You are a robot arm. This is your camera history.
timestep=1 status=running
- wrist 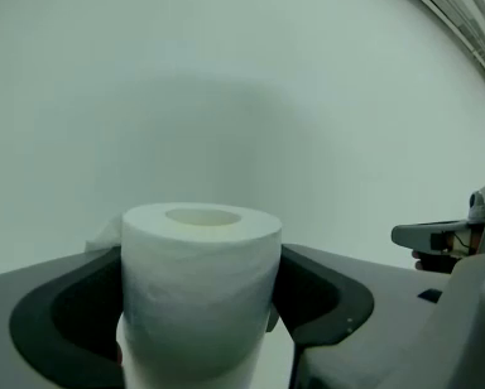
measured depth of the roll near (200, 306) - 8 cm
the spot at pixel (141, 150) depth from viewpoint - 32 cm
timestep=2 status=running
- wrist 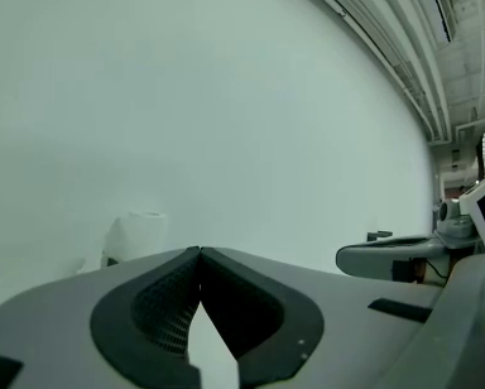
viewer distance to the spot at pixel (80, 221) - 28 cm
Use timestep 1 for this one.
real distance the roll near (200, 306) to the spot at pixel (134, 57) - 46 cm
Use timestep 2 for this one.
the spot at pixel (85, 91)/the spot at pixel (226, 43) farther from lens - The spot at pixel (226, 43)
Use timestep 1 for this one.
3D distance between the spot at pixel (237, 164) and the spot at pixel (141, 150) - 19 cm
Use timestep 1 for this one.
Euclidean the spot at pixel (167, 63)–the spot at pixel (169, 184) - 27 cm
